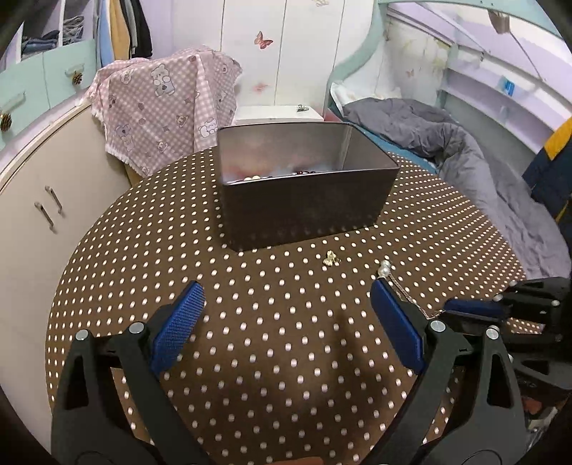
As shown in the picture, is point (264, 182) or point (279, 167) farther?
point (279, 167)

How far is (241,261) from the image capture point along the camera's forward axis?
0.168m

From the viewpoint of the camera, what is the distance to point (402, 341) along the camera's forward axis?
7.0cm

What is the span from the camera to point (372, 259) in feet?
0.583

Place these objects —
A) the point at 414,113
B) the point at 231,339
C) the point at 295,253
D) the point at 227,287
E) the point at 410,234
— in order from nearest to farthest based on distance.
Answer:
the point at 231,339
the point at 227,287
the point at 295,253
the point at 410,234
the point at 414,113

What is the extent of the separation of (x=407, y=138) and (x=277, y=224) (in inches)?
44.51

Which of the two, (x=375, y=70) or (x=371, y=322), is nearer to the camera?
(x=371, y=322)

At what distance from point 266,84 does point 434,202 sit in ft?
4.779

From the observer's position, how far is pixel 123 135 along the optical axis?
686 mm

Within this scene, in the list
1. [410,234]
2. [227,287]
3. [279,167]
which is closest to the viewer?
[227,287]

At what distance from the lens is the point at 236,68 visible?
1072 millimetres

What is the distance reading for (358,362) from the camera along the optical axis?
117 millimetres

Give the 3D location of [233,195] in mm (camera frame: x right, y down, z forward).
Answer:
(-32, -16, 132)

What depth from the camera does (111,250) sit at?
157mm

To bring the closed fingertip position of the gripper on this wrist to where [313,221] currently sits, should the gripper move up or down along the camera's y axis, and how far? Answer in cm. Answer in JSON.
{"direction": "up", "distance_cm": 3.4}

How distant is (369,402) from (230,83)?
1.353 meters

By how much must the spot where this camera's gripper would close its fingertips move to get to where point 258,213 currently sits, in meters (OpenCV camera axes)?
(-0.019, -0.040, 0.016)

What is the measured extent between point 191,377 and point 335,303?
111 millimetres

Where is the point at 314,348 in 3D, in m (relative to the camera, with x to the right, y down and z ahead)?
(0.018, 0.081, 0.124)

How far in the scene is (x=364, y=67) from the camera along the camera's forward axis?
1.286m

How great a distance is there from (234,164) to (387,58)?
178.6cm

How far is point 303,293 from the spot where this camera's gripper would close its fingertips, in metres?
0.031

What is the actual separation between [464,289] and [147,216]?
1.062 feet

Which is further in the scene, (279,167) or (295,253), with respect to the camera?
(279,167)

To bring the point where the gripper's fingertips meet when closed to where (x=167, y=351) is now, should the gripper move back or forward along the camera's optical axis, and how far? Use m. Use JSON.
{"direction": "back", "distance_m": 0.066}

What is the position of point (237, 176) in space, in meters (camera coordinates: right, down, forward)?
(-0.052, -0.047, 0.226)

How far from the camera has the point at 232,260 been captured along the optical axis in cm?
16.8
